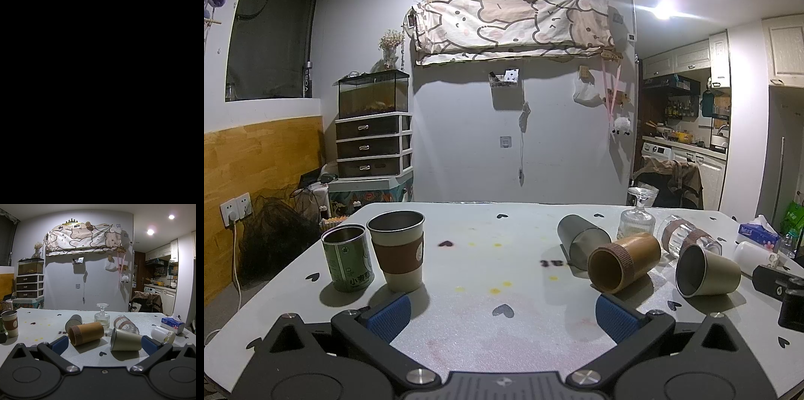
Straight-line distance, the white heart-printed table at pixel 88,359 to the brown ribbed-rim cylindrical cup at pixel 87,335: 8.6 cm.
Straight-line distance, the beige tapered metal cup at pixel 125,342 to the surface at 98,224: 139.0 cm.
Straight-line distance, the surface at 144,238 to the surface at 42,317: 234.5 cm.
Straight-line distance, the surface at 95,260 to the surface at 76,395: 133.9 cm.
